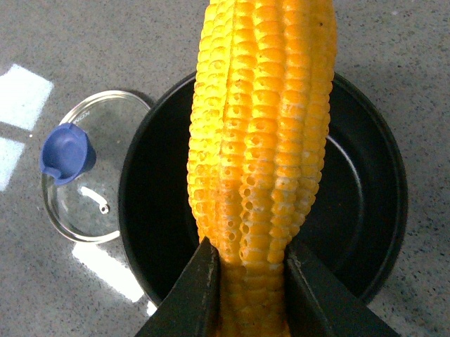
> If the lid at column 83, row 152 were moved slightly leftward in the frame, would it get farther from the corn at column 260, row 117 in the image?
yes
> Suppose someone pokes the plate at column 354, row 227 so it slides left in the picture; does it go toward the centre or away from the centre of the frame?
toward the centre
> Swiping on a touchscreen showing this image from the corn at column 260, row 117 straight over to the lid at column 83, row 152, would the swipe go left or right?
left
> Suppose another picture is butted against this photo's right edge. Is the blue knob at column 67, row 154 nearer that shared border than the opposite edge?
no
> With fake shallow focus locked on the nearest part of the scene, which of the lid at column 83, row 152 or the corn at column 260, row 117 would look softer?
the lid
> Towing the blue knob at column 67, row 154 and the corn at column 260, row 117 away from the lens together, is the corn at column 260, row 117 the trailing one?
yes
